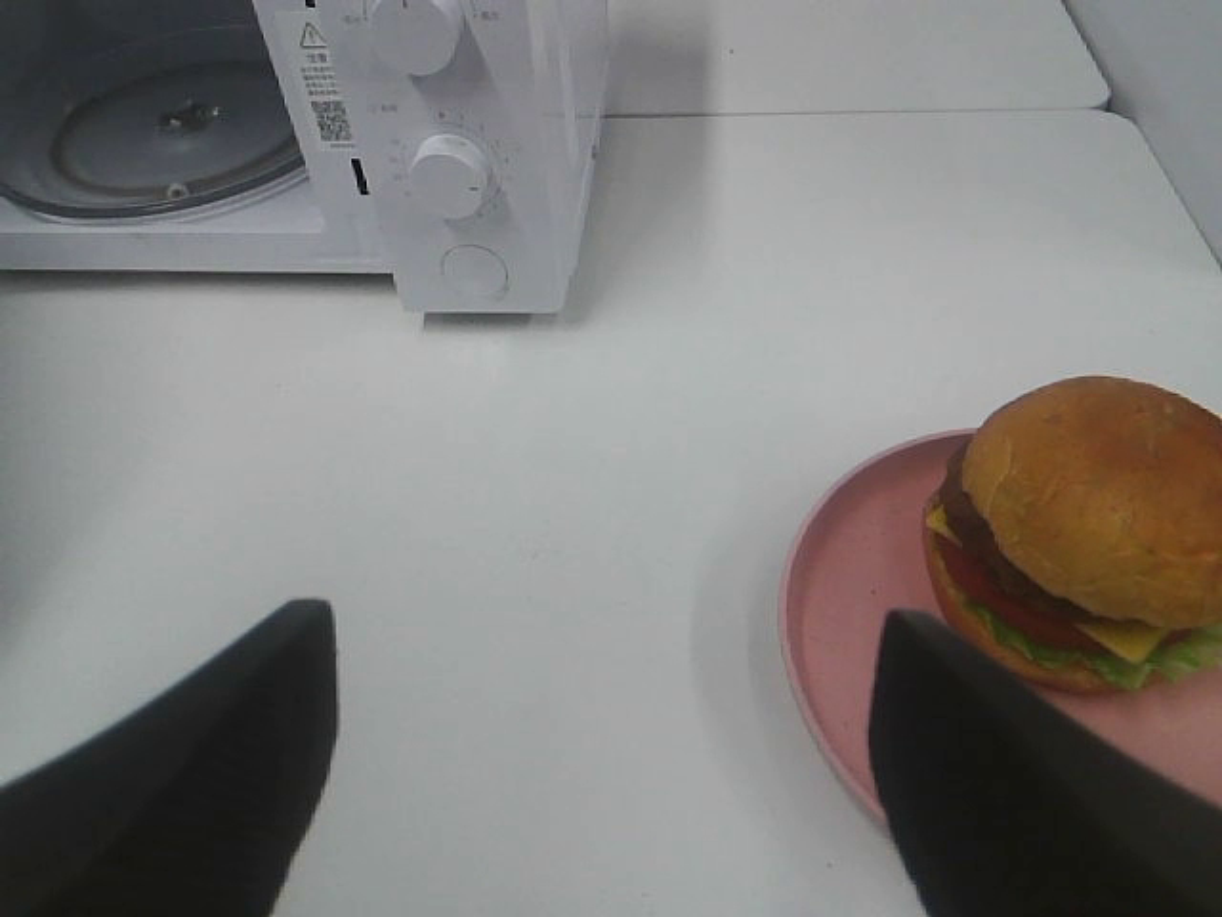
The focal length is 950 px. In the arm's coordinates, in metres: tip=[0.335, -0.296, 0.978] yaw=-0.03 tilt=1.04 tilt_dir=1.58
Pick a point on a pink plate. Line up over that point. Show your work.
Pink plate: pixel (852, 629)
Where the gripper would land: below the picture
Gap right in the picture: about 0.087 m
Gap up in the picture: about 0.126 m
Picture right, in the arm's axes = (cos(yaw), sin(yaw)) = (cos(-0.03), sin(-0.03)) = (1.000, -0.030)
Picture up, in the arm's axes = (-sin(yaw), cos(yaw)) = (0.030, 1.000)
Move = gap right * picture right + gap up * picture up = 0.087 * (1.000, -0.030) + 0.126 * (0.030, 1.000) = (0.091, 0.123) m
Goal = tip + move = (0.335, -0.296) + (0.091, 0.123) = (0.426, -0.173) m
Length of the move = sqrt(0.091^2 + 0.123^2) = 0.153 m
Lined up before moving (within 0.02 m)? 0.153 >= 0.02, so no
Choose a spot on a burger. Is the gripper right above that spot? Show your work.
Burger: pixel (1085, 528)
Where the gripper would land: below the picture
Gap right in the picture: about 0.149 m
Gap up in the picture: about 0.120 m
Picture right, in the arm's axes = (cos(yaw), sin(yaw)) = (cos(-0.03), sin(-0.03)) = (1.000, -0.030)
Picture up, in the arm's axes = (-sin(yaw), cos(yaw)) = (0.030, 1.000)
Move = gap right * picture right + gap up * picture up = 0.149 * (1.000, -0.030) + 0.120 * (0.030, 1.000) = (0.153, 0.116) m
Goal = tip + move = (0.335, -0.296) + (0.153, 0.116) = (0.488, -0.180) m
Length of the move = sqrt(0.153^2 + 0.116^2) = 0.192 m
Lined up (within 0.02 m)? 0.192 >= 0.02, so no
